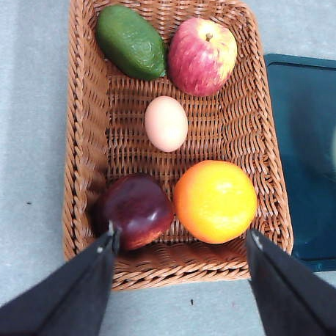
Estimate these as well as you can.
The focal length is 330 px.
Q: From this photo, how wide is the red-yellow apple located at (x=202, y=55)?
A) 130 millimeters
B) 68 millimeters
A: B
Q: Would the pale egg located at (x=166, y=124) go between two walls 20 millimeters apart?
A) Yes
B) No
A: B
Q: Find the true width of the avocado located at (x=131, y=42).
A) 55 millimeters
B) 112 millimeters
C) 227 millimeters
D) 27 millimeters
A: A
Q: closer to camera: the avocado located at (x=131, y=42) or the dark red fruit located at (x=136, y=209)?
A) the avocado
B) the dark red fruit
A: B
